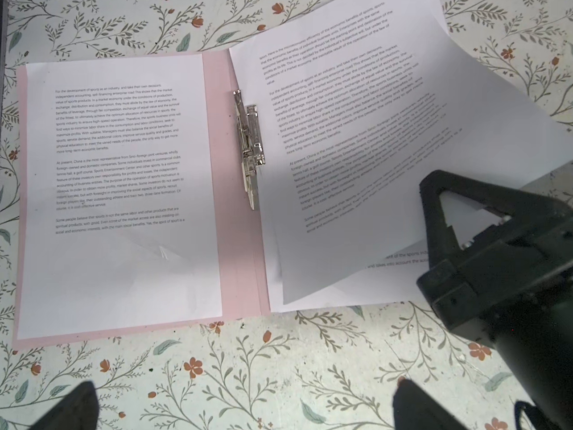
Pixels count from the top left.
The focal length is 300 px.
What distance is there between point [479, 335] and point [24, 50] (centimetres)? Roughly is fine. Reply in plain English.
A straight line from point [479, 335] to point [24, 50] would be 58cm long.
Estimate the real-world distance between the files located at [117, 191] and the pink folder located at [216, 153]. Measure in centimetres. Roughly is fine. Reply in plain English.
A string stretched from the files located at [117, 191] to the pink folder located at [216, 153] would measure 12cm.
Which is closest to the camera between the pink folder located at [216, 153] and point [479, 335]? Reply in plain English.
Comparing how far the pink folder located at [216, 153] and point [479, 335] are from the camera, the nearer is point [479, 335].
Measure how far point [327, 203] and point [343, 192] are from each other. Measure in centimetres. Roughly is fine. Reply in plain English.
The vector from point [327, 203] to point [343, 192] has a length of 2cm.
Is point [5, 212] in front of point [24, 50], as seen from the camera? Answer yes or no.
Yes.
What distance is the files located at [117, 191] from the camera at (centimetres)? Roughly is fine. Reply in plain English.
Looking through the camera, the files located at [117, 191] are about 31cm away.
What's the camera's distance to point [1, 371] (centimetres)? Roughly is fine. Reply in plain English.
The distance between the camera and point [1, 371] comes out to 29cm.
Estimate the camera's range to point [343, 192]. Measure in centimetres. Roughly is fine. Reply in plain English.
The estimated depth of point [343, 192] from the camera is 33cm.
